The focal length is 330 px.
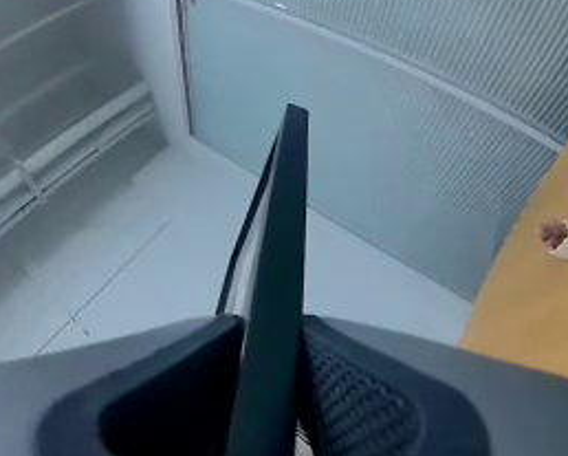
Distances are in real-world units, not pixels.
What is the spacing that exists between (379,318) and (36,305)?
6.750 ft

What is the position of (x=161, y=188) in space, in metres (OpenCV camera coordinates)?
(-0.853, -0.256, 2.229)

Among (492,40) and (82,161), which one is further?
(82,161)

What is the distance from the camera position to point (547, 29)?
71.4 centimetres

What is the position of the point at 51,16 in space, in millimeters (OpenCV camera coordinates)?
(-1323, -1127, 1367)

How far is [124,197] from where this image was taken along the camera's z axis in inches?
85.86

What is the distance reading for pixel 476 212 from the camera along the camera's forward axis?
1393 mm

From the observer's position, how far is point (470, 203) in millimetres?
1375

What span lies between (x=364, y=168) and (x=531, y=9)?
38.51 inches

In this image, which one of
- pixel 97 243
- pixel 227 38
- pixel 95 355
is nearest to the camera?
pixel 95 355

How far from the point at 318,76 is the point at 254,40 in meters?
0.339

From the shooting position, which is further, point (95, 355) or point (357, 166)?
point (357, 166)

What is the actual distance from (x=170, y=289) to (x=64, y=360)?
6.588ft

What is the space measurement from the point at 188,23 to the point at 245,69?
398 millimetres

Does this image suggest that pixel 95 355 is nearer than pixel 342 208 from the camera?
Yes

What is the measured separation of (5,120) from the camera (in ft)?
5.967

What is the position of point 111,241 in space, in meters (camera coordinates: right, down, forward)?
(-1.117, 0.120, 2.041)

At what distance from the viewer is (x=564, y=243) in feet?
1.699

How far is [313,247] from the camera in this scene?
2043 millimetres

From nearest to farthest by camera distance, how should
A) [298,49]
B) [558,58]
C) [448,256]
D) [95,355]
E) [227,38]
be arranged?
[95,355], [558,58], [298,49], [227,38], [448,256]

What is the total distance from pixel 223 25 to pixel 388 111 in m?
0.849

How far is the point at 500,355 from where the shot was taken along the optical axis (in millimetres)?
624

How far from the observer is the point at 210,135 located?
2.080 meters
